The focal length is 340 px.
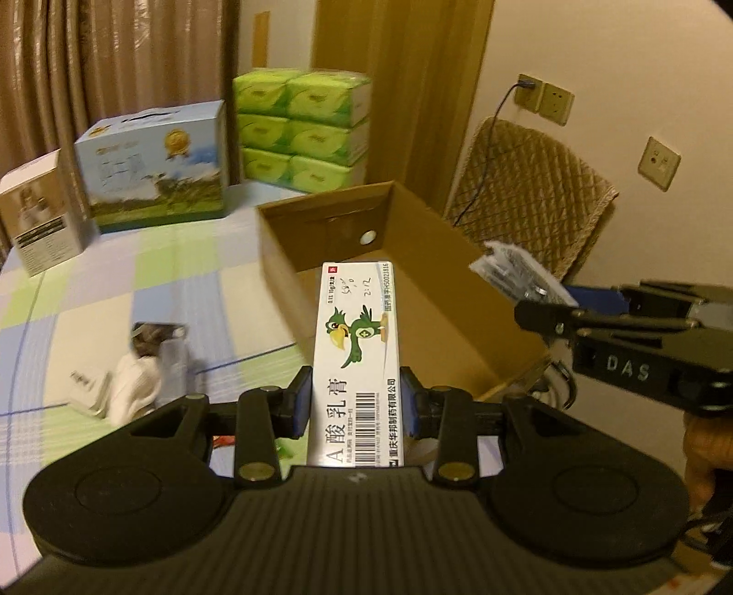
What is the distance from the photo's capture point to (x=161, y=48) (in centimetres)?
90.9

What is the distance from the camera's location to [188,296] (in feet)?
1.494

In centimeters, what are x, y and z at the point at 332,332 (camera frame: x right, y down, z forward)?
(-1.1, 1.9, 15.6)

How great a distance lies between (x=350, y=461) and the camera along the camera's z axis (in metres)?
0.118

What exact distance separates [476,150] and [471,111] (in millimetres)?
156

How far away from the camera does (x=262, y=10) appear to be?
0.754 metres

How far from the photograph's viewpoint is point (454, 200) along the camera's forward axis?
942 mm

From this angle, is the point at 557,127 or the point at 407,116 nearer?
the point at 557,127

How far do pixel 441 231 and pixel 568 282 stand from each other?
53.3cm

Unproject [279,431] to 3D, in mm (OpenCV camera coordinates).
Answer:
(-25, 45, 101)

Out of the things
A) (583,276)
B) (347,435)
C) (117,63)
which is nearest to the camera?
(347,435)

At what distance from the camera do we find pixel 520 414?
81 mm

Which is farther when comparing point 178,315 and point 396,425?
point 178,315

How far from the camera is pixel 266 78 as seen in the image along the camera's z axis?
0.541m

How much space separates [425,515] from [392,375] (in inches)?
3.65

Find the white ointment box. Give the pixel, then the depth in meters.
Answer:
(358, 338), 0.153 meters

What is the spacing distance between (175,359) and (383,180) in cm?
72.9

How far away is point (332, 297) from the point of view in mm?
168
